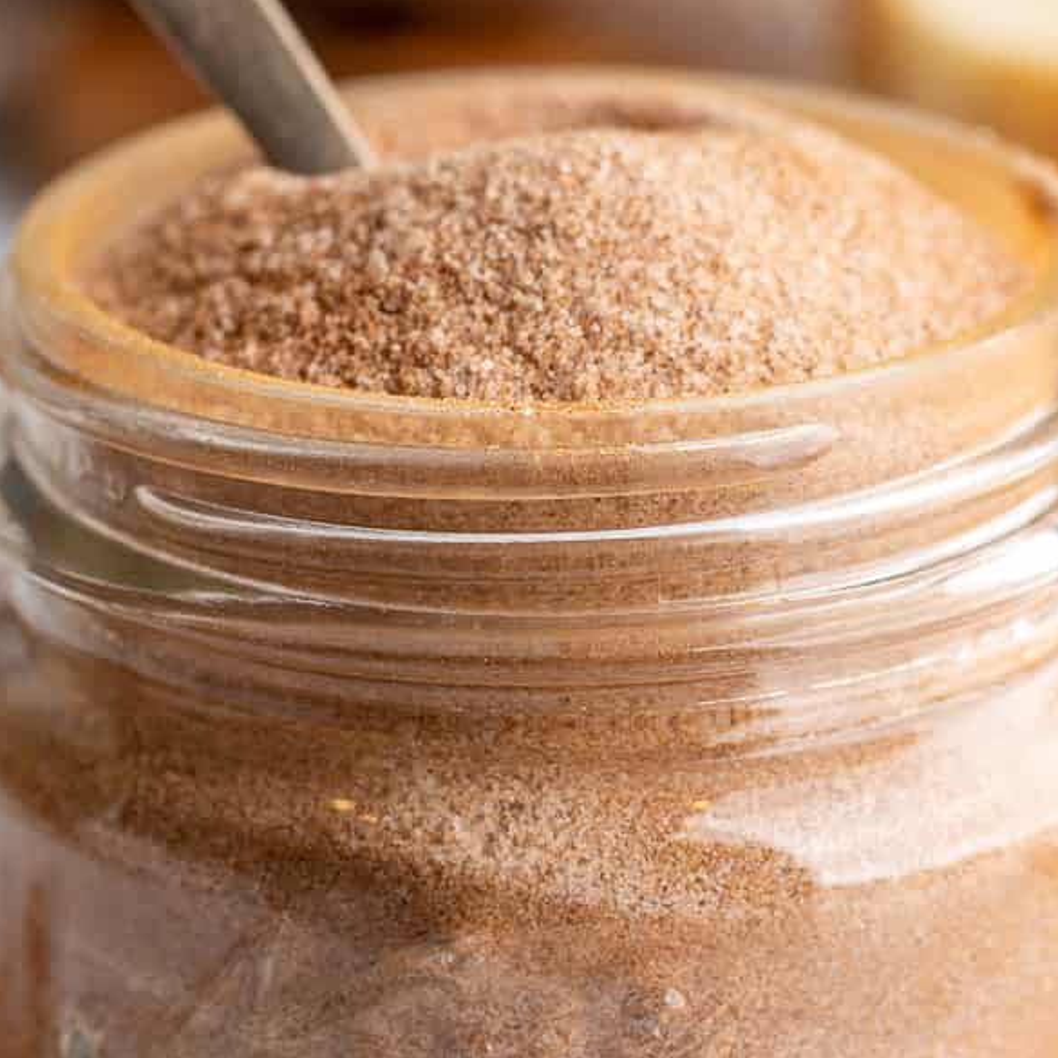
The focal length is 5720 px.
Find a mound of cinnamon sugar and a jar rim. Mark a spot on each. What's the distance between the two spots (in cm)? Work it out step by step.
Mound of cinnamon sugar: pixel (570, 261), depth ≈ 40.9 cm
Jar rim: pixel (538, 440), depth ≈ 39.3 cm
Difference in the image plane ≈ 1.3 cm
Depth difference = 40.9 - 39.3 = 1.6 cm
Distance = √(difference in the image plane² + depth difference²) = √(1.3² + 1.6²) = 2.1 cm
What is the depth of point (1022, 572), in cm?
41.9
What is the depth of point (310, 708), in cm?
40.3
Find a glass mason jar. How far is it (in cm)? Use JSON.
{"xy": [574, 981], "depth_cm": 39.6}
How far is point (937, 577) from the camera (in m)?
0.411
